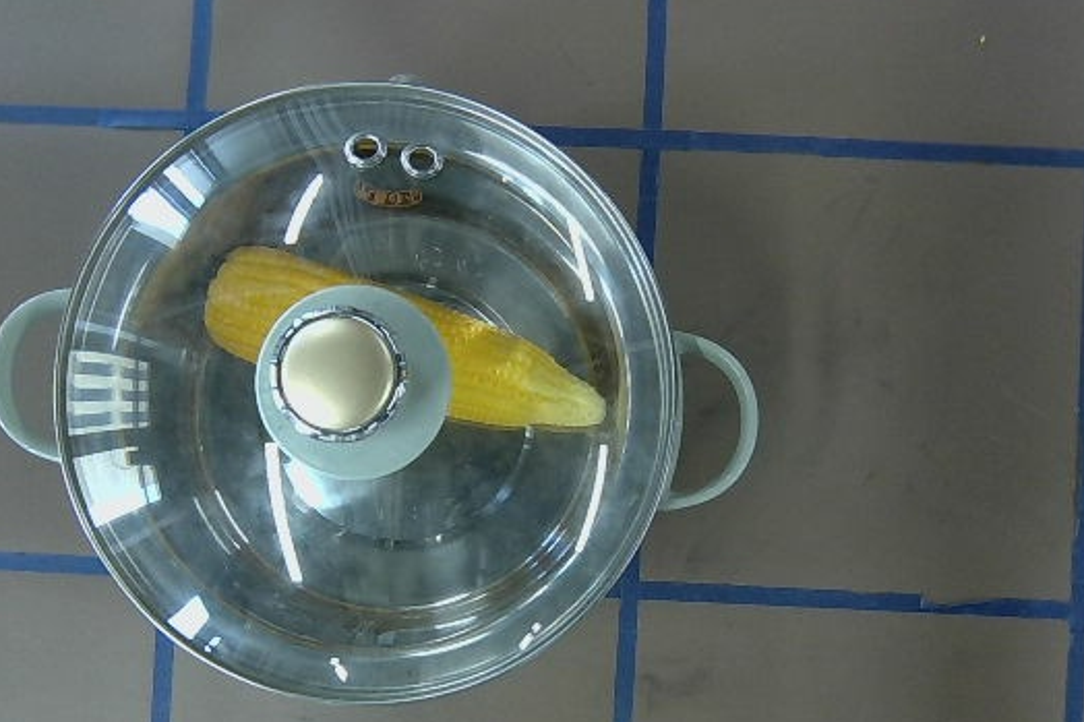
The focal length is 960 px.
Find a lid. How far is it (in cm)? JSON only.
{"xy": [348, 516], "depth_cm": 46.1}
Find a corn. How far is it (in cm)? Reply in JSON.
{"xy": [509, 383], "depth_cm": 41.8}
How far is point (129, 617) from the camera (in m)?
0.508
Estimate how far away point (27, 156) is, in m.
0.508
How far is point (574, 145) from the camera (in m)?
0.503
